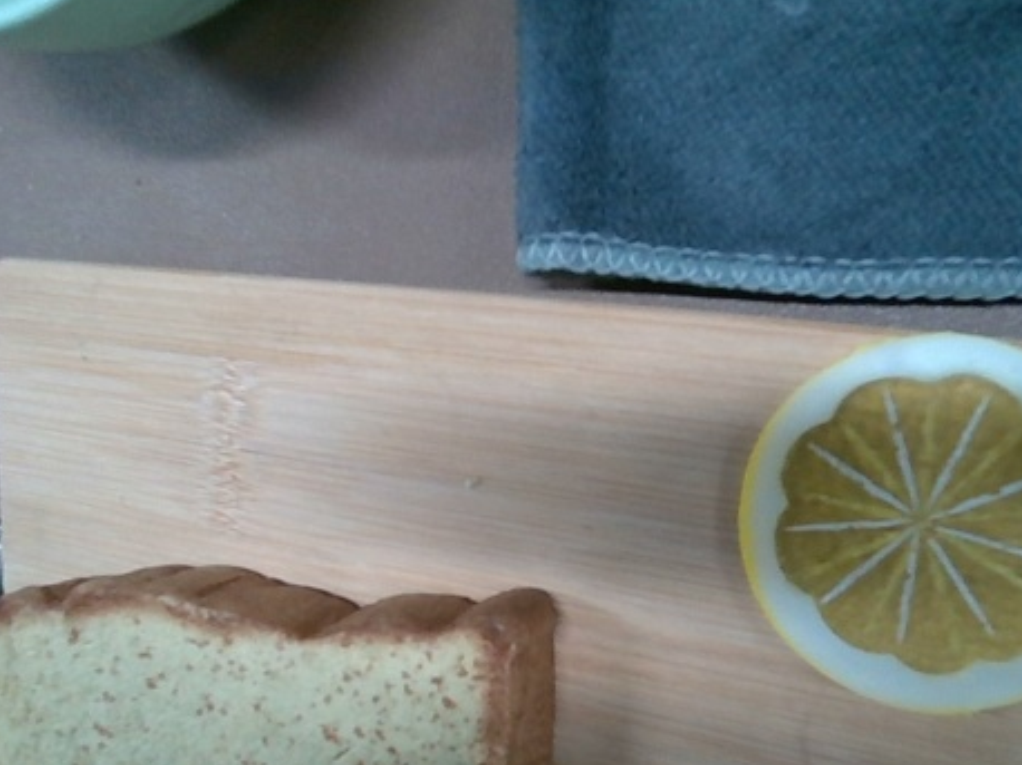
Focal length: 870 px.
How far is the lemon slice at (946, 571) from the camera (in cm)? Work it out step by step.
Real size ≈ 5.8 cm
Edges: (946, 335), (946, 710)
Size in pixels = 710 - 335 = 375 px
Depth = focal length × real size / size in pixels = 870 × 5.8 / 375 = 13.5 cm
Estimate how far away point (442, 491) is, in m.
0.165
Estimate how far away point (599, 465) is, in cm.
15.3
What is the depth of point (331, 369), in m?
0.169
